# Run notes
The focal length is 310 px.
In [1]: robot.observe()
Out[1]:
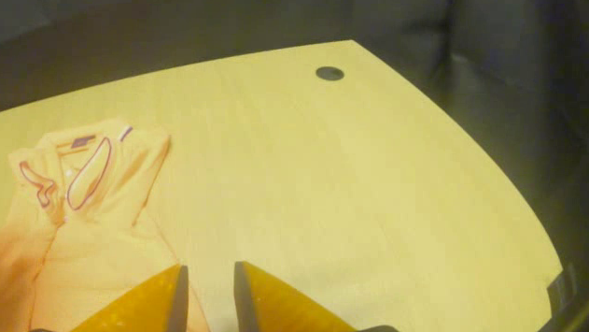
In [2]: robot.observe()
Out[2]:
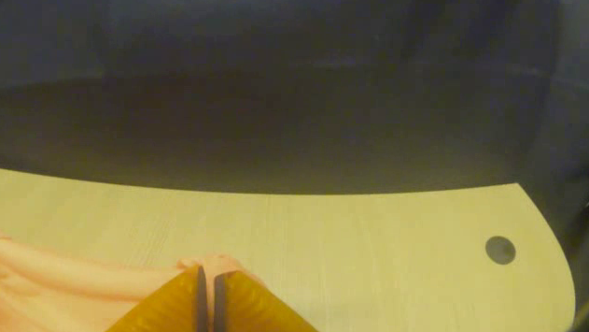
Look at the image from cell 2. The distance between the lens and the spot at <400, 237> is 34 cm.
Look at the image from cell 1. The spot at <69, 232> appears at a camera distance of 26 cm.
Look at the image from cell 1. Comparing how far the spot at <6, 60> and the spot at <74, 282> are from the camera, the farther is the spot at <6, 60>.
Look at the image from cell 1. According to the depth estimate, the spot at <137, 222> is 28 cm from the camera.
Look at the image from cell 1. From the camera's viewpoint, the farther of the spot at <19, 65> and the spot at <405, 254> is the spot at <19, 65>.
